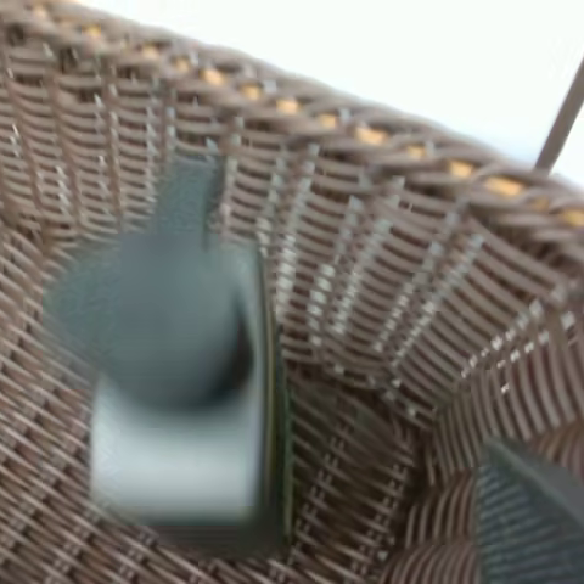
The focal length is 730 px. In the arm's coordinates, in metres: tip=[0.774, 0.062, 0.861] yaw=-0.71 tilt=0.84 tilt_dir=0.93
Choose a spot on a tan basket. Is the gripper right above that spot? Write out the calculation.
Tan basket: at (18, 133)
Where the gripper would land: (243, 568)
Offset right in the picture ≈ -0.070 m
Offset up in the picture ≈ 0.135 m
Picture right, in the arm's axes = (cos(yaw), sin(yaw)) = (cos(-0.71), sin(-0.71)) = (0.758, -0.652)
Picture up, in the arm's axes = (-sin(yaw), cos(yaw)) = (0.652, 0.758)
Move = offset right × picture right + offset up × picture up = -0.070 × (0.758, -0.652) + 0.135 × (0.652, 0.758) = (0.035, 0.148) m
New position = tip + move = (0.774, 0.062) + (0.035, 0.148) = (0.809, 0.210) m
Distance to move = √(0.035² + 0.148²) = 0.152 m
Lined up (within 0.02 m)? 0.152 ≥ 0.02, so no
